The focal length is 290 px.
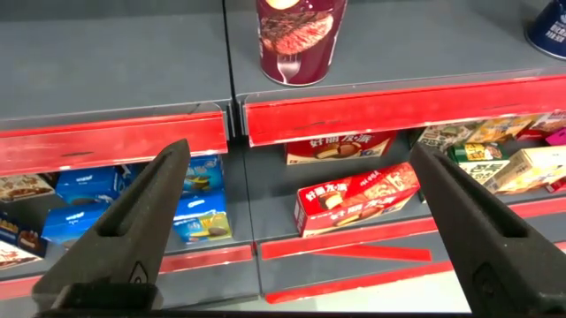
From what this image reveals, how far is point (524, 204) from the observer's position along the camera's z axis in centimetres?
62.0

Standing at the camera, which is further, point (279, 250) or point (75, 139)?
point (279, 250)

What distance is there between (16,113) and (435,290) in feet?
3.94

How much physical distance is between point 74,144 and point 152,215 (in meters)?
0.20

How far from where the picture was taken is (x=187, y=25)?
299 millimetres

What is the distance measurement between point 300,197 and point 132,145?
1.057 feet

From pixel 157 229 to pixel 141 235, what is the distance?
0.01 m

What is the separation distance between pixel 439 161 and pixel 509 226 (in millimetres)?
34

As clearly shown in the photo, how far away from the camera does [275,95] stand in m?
0.25

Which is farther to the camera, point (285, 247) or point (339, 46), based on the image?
point (285, 247)

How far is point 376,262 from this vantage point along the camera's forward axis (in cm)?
89.3

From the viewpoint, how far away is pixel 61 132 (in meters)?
0.23

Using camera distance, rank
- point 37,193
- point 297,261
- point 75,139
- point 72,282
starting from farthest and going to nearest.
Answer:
1. point 297,261
2. point 37,193
3. point 75,139
4. point 72,282

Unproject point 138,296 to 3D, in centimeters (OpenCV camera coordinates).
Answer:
(-3.1, 2.9, 6.2)

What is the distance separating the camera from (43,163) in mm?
239

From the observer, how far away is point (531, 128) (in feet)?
2.20

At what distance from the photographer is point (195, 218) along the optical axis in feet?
1.57

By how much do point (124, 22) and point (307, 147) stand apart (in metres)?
0.41

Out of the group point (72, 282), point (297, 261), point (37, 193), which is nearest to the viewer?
point (72, 282)

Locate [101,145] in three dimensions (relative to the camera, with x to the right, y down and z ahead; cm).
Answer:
(-15.1, -1.2, 24.1)

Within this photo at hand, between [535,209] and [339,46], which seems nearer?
[339,46]

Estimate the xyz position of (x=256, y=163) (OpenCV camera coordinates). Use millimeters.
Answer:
(-56, 10, 663)

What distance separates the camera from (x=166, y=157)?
0.11 meters
